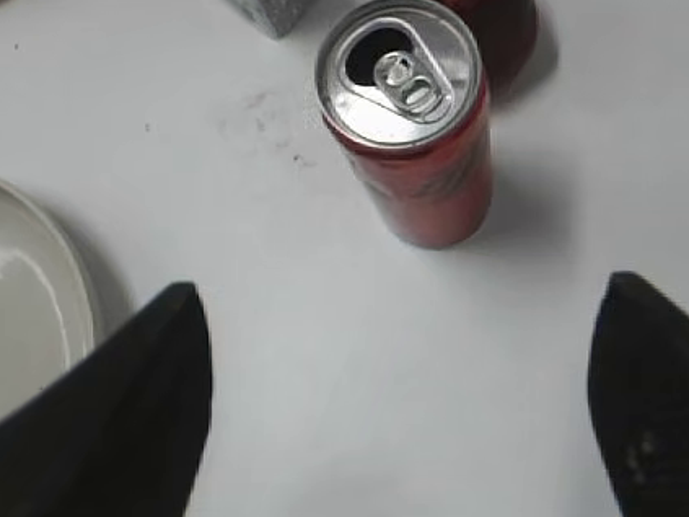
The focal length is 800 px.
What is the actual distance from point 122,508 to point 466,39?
0.183 meters

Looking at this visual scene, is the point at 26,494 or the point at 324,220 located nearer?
the point at 26,494

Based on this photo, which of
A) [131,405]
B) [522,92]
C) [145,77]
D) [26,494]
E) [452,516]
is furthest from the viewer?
[145,77]

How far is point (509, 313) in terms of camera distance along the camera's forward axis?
356 millimetres

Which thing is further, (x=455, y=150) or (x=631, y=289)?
(x=455, y=150)

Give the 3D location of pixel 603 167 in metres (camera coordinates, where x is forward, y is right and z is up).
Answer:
(0.362, 0.120, 0.042)

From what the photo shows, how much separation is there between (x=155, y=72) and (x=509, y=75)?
184 millimetres

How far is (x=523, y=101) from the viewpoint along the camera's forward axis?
37.6 cm

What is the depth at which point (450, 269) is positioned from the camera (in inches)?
14.41

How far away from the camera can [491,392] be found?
351 millimetres

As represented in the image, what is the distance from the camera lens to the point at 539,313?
35.4 centimetres

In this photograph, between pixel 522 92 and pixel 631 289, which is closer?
pixel 631 289

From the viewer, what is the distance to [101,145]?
414 mm

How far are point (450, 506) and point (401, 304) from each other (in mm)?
87

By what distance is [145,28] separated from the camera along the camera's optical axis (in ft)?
1.396

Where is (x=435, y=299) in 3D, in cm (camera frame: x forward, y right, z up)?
(36.4, 4.1, -1.9)

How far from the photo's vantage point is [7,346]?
39.4 centimetres

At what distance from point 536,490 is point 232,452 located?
0.133 meters

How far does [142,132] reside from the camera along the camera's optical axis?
412 mm

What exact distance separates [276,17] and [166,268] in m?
0.133

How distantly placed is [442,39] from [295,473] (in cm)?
20.6

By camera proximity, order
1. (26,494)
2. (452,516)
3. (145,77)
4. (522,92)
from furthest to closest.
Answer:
(145,77) → (522,92) → (452,516) → (26,494)

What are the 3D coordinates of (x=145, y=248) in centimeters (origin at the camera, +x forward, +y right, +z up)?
(39.7, -9.5, 0.5)
